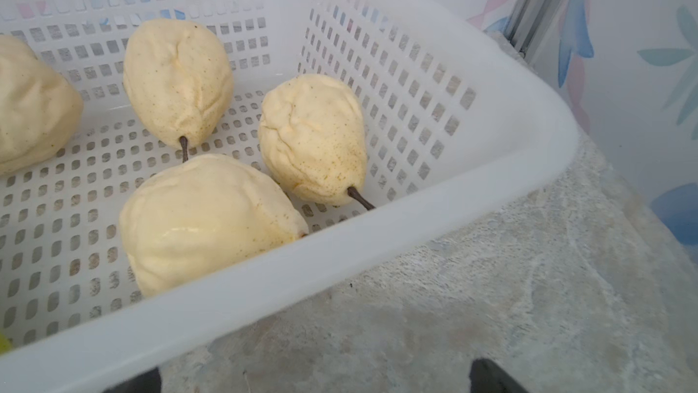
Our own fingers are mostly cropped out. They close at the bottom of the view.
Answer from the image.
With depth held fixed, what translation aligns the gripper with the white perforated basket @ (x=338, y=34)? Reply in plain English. 1.1 centimeters right and 7.6 centimeters up, roughly.
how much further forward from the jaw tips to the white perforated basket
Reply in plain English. Around 19.6 centimeters to go.
